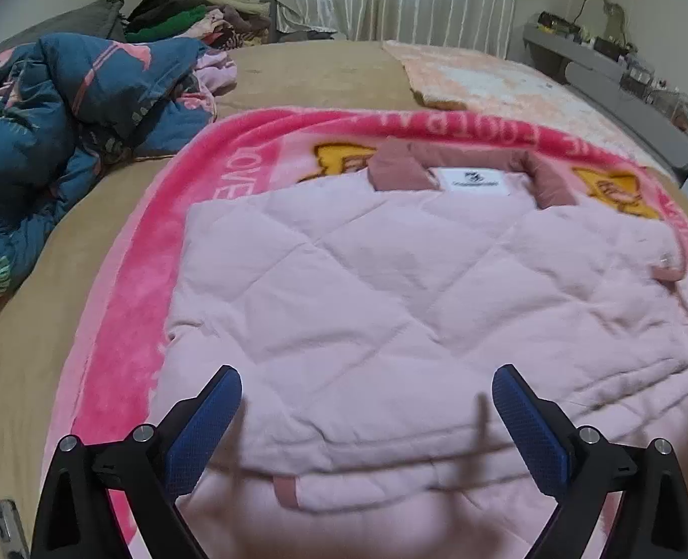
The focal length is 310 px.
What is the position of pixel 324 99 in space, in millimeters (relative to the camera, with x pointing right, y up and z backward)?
(-44, 364, -548)

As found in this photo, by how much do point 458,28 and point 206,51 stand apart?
222.0cm

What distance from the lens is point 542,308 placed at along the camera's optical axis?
140mm

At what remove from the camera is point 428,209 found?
0.192 meters

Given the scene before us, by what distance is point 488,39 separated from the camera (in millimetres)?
1724

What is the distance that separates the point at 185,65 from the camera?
0.473m

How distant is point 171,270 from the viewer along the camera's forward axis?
0.269 meters

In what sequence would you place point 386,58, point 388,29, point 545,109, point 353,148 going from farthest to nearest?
point 388,29
point 386,58
point 545,109
point 353,148

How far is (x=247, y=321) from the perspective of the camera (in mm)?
151

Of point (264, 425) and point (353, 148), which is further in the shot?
point (353, 148)

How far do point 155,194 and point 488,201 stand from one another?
36.3 cm

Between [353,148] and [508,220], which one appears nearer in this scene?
[508,220]

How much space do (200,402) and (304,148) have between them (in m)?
0.361

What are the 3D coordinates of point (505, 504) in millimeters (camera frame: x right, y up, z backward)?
(87, -125, -120)

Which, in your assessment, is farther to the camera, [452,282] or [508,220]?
[508,220]

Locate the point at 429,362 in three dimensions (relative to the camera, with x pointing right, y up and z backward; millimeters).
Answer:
(38, -37, -130)

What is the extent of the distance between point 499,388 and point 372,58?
1052mm

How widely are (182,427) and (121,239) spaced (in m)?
0.331

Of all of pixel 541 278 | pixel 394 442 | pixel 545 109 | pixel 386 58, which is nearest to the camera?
pixel 394 442

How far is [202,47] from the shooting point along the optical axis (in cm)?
53.9

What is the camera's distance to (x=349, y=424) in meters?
0.116

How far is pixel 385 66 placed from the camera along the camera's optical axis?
0.736 meters

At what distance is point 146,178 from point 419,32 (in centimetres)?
240.9
